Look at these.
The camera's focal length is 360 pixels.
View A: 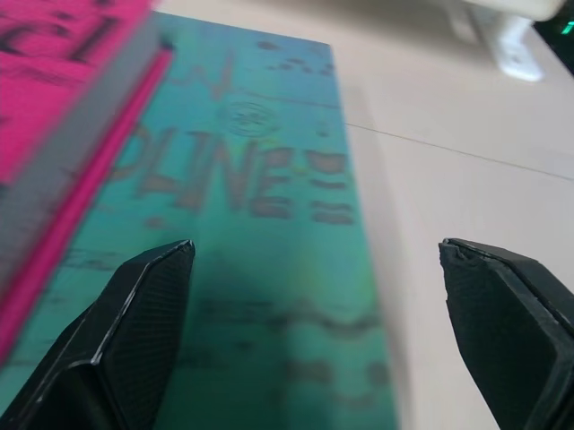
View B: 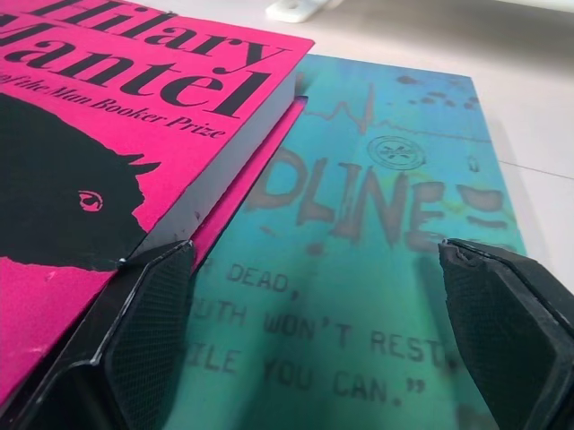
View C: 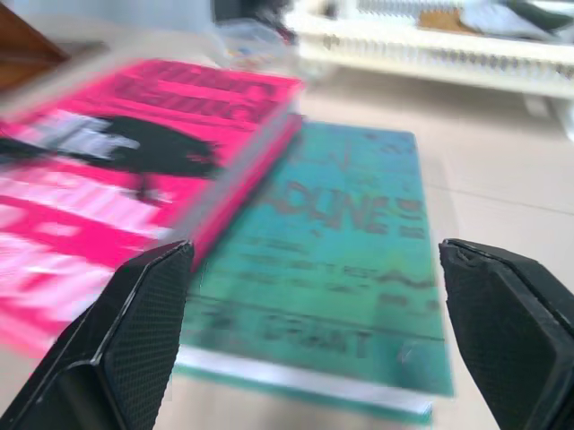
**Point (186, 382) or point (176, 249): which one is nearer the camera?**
Of point (176, 249) and point (186, 382), the one nearer the lens is point (176, 249).

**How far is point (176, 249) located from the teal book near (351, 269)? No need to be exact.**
A string stretched from point (176, 249) to the teal book near (351, 269) would measure 121 mm.

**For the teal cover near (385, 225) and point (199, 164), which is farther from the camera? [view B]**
Between the teal cover near (385, 225) and point (199, 164), the more distant from the lens is the teal cover near (385, 225).

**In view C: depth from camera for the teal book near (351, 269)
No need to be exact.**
The z-distance from the camera to the teal book near (351, 269) is 191 mm.

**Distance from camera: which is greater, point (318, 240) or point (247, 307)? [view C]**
For point (318, 240) versus point (247, 307), the deeper object is point (318, 240).

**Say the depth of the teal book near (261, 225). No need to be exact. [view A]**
The teal book near (261, 225) sits 121 mm from the camera.

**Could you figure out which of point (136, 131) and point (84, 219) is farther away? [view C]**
Between point (136, 131) and point (84, 219), the greater distance from the camera belongs to point (136, 131).

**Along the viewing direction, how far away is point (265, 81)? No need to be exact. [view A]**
Relative to the camera, point (265, 81) sits at a depth of 179 mm.

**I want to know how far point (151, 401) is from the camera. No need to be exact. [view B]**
Judging by eye, point (151, 401) is 68 mm from the camera.

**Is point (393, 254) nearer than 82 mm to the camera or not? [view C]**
no

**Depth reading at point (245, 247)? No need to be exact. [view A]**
Seen from the camera, point (245, 247) lies at a depth of 114 mm.

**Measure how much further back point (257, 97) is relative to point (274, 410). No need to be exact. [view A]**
The additional distance from the camera to point (257, 97), beyond point (274, 410), is 84 mm.

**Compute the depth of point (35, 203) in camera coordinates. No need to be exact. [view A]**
The distance from the camera to point (35, 203) is 96 mm.

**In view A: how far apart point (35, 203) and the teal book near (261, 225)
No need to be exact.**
Taking depth into account, point (35, 203) and the teal book near (261, 225) are 66 mm apart.

